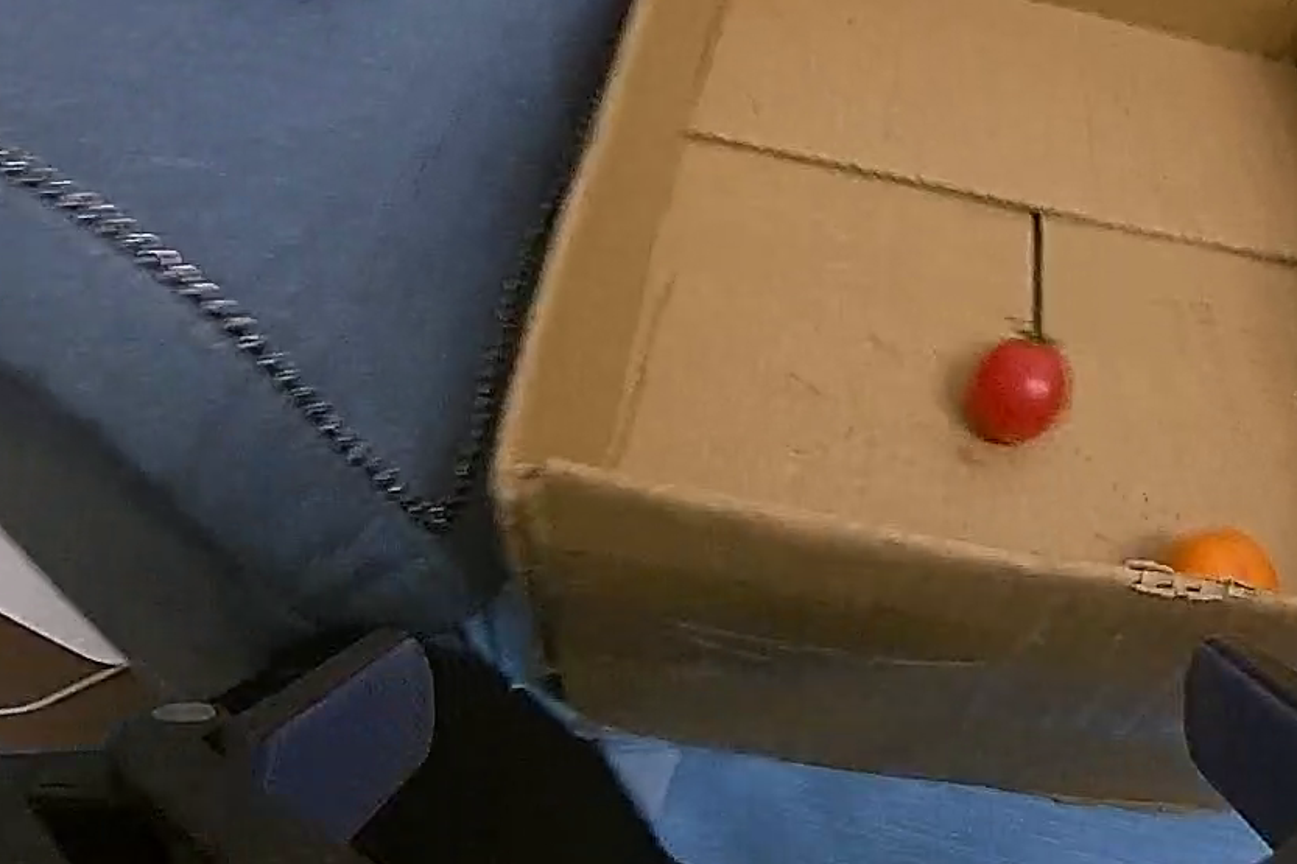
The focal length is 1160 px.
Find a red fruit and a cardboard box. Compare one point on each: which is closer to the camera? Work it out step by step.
Red fruit: at (1017, 388), depth: about 34.5 cm
Cardboard box: at (930, 10), depth: about 47.5 cm
Depths: 34.5 < 47.5
Closer to the camera: red fruit
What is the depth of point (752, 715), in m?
0.297
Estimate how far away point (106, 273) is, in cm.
21.1
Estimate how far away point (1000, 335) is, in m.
0.387
